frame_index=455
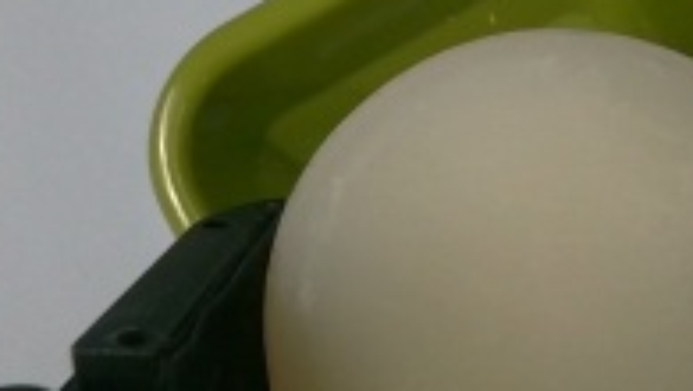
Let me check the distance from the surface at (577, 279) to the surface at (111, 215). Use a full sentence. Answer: distance from the surface at (577, 279) to the surface at (111, 215) is roughly 0.112 metres
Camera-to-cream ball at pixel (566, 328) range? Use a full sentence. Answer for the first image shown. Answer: Seen from the camera, the cream ball at pixel (566, 328) lies at a depth of 0.070 metres.
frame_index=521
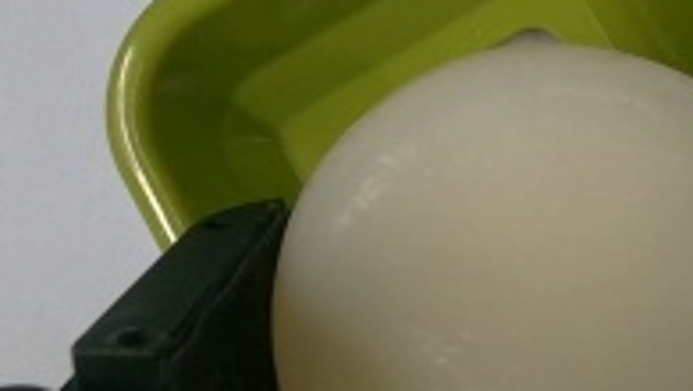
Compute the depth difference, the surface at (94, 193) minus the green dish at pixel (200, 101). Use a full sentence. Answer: From the viewpoint, the surface at (94, 193) is farther than the green dish at pixel (200, 101) by approximately 0.033 metres.
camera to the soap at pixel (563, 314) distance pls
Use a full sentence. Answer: From where the picture was taken, the soap at pixel (563, 314) is about 0.069 metres away.
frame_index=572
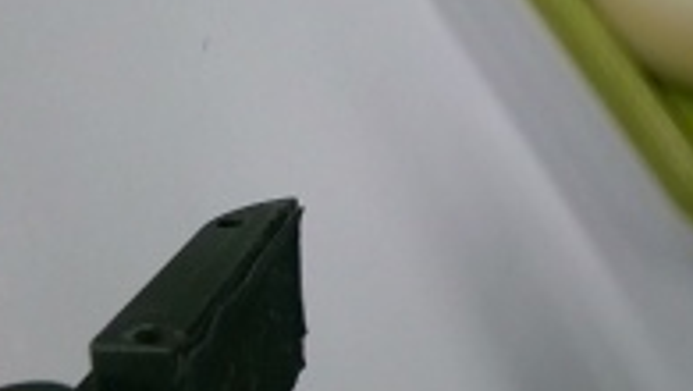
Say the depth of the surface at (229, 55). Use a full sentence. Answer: Looking through the camera, the surface at (229, 55) is about 0.207 metres away.
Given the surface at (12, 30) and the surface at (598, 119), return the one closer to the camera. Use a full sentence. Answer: Between the surface at (12, 30) and the surface at (598, 119), the one more in the foreground is the surface at (598, 119).
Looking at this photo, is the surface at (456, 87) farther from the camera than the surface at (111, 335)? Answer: yes
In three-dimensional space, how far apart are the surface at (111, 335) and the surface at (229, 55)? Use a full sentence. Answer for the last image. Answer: In the real scene, the surface at (111, 335) and the surface at (229, 55) are separated by 0.146 metres, point to point.
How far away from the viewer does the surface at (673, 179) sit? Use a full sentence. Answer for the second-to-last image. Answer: The range from the camera to the surface at (673, 179) is 0.068 metres.
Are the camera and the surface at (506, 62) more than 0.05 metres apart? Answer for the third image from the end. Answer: yes
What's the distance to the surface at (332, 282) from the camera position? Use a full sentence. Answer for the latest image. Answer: From where the picture was taken, the surface at (332, 282) is about 0.183 metres away.
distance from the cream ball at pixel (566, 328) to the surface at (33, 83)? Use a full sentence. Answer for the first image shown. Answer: distance from the cream ball at pixel (566, 328) to the surface at (33, 83) is roughly 0.133 metres
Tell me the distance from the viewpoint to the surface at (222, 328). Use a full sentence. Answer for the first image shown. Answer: The distance from the camera to the surface at (222, 328) is 0.075 metres.
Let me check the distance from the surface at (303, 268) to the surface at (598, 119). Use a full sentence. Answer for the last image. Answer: As the crow flies, the surface at (303, 268) to the surface at (598, 119) is 0.078 metres.
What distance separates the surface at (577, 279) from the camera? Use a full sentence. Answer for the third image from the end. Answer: The distance from the camera to the surface at (577, 279) is 0.069 metres.
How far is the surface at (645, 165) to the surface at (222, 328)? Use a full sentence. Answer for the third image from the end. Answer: Going straight from the surface at (645, 165) to the surface at (222, 328) covers 0.042 metres.
